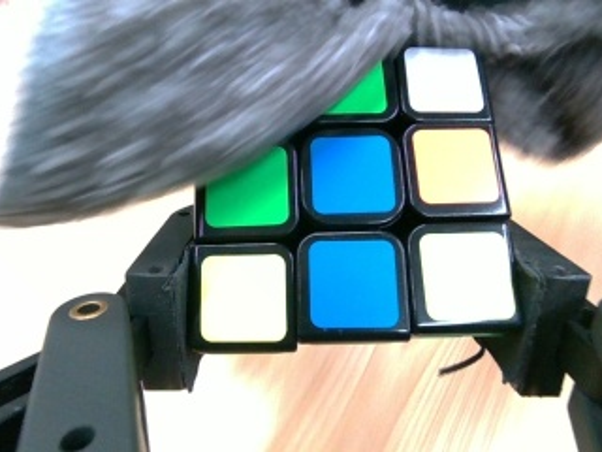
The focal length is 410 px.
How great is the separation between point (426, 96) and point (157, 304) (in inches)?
2.65

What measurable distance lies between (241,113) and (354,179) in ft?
0.092

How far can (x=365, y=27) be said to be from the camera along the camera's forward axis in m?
0.086

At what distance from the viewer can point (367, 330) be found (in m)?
0.073

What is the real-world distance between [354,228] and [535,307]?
0.111ft

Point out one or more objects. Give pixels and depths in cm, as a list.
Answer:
- cube (352, 226): 7.9 cm

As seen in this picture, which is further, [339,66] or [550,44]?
[550,44]

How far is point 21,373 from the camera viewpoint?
65 mm

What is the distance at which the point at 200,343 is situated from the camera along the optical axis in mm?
75

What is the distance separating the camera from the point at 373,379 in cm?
18.1

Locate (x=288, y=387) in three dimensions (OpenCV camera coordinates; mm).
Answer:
(-5, 70, 177)

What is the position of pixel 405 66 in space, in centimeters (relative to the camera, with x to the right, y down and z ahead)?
(2.3, -3.5, 8.9)

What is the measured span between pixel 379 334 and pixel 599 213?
0.253 metres

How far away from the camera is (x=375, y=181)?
8.1 cm

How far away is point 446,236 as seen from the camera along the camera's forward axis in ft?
0.255

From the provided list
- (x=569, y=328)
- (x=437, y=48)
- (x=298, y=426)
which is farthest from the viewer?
(x=298, y=426)

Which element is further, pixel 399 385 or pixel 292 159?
pixel 399 385

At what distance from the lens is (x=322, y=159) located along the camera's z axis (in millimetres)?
83
